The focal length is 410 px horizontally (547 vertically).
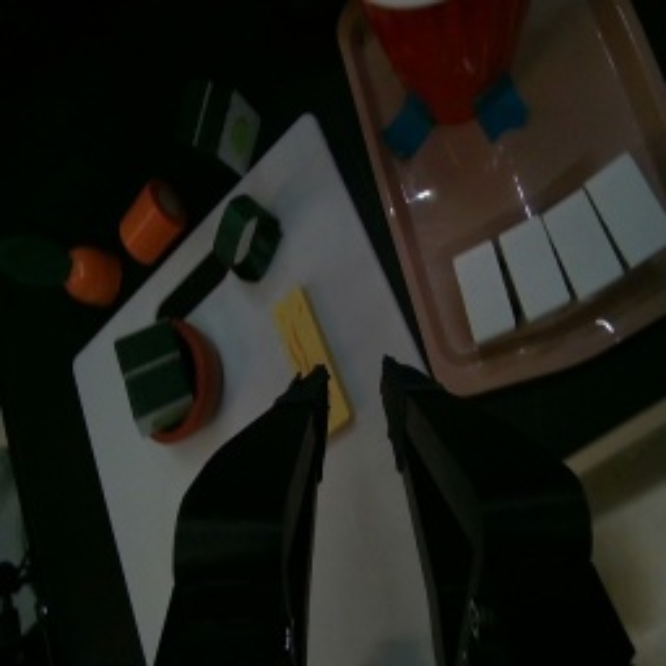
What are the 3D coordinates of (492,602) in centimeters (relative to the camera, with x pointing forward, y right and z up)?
(6.9, 2.7, -3.4)

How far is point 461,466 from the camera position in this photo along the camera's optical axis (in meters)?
0.080

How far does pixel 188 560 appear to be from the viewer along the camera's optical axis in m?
0.070

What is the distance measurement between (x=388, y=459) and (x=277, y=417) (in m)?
0.194

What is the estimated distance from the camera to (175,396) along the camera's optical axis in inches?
12.39

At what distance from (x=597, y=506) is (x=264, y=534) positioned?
9.39 inches

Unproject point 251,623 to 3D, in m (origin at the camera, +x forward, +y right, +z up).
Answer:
(0.066, -0.013, -0.035)

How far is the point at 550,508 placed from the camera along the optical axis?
0.233 feet

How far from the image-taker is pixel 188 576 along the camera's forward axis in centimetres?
7.0

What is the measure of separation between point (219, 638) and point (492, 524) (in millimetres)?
48

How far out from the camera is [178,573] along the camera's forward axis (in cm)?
7.0

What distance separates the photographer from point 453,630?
98 millimetres

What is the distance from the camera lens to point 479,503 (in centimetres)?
7.2
